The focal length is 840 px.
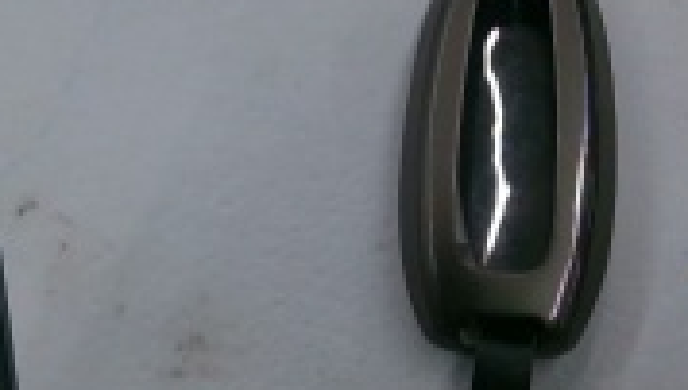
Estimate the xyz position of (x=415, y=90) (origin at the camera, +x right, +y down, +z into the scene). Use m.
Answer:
(0.015, -0.021, 0.174)

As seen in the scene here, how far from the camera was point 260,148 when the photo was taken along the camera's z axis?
0.191m

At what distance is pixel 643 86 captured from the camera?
0.181 meters

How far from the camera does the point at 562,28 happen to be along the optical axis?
0.555 ft

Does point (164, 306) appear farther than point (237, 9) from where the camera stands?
No

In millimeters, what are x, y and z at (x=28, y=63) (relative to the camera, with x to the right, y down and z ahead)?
(-79, -33, 208)

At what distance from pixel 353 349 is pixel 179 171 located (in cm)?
5.8

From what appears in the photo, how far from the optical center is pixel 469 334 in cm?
15.6

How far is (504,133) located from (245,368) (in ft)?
0.236

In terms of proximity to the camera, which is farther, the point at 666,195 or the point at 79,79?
the point at 79,79

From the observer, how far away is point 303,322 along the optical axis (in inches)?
6.94

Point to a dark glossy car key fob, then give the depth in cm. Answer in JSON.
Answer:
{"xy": [508, 160], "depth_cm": 16.2}

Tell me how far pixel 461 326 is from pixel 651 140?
2.32 inches

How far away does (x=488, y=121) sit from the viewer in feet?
0.545

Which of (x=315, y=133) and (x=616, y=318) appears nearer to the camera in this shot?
(x=616, y=318)

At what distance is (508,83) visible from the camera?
0.168 meters

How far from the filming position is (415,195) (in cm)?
16.5

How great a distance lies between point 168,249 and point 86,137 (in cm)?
3.6
